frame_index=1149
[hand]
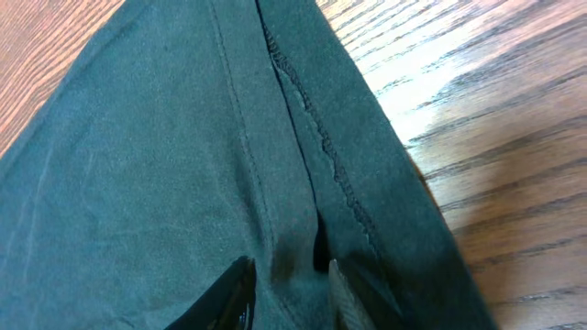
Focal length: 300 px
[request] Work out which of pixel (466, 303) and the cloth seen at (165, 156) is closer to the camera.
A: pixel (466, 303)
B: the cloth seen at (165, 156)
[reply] A: pixel (466, 303)
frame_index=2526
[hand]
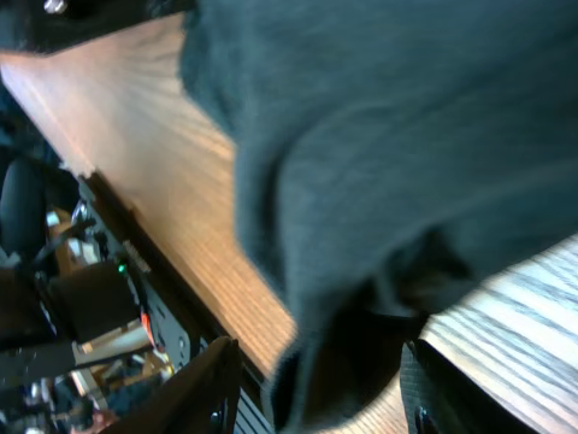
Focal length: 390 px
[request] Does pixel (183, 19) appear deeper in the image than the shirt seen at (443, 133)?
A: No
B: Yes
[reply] B: Yes
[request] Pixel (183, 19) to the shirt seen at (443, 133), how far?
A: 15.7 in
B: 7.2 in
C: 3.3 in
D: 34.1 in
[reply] B: 7.2 in
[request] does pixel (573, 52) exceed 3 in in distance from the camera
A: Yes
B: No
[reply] A: Yes
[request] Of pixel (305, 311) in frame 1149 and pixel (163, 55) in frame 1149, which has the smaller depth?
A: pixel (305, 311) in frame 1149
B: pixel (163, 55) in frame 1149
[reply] A: pixel (305, 311) in frame 1149
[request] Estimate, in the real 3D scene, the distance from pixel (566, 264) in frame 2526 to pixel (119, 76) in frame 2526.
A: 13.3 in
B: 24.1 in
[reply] A: 13.3 in
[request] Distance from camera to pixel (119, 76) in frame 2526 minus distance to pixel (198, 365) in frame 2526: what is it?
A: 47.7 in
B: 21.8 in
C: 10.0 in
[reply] C: 10.0 in
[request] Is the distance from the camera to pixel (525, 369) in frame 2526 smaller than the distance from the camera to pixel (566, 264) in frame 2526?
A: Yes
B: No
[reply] B: No
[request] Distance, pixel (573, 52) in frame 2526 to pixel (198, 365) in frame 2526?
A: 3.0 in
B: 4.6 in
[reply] B: 4.6 in
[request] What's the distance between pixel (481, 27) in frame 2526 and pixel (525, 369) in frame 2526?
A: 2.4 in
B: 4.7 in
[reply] B: 4.7 in
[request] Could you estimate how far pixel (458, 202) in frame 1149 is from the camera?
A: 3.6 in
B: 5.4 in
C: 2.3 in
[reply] A: 3.6 in
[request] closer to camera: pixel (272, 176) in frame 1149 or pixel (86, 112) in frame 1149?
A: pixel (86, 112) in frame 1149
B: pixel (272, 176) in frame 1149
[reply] B: pixel (272, 176) in frame 1149
